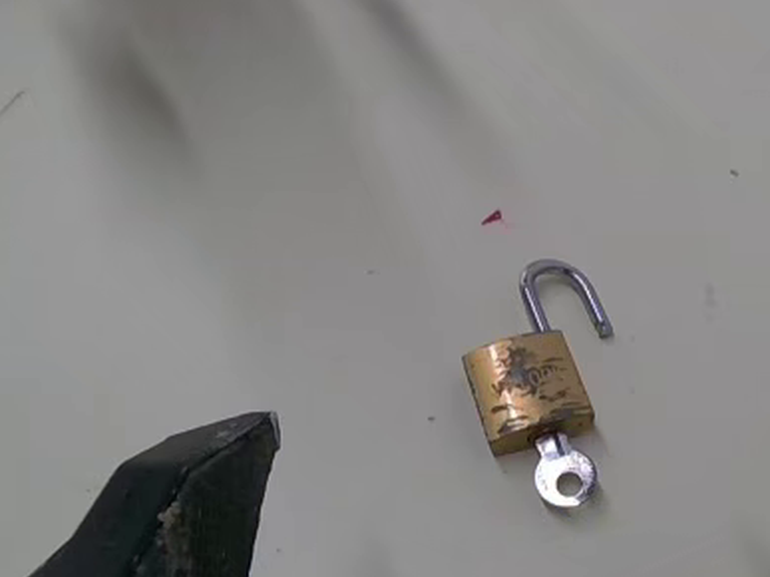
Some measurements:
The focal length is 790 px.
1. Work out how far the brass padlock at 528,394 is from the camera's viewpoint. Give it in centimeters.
roughly 17.3 centimeters
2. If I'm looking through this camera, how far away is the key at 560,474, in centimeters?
roughly 17.4 centimeters
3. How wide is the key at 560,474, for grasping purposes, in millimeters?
roughly 13 millimeters
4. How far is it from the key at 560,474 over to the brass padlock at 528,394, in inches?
roughly 0.7 inches
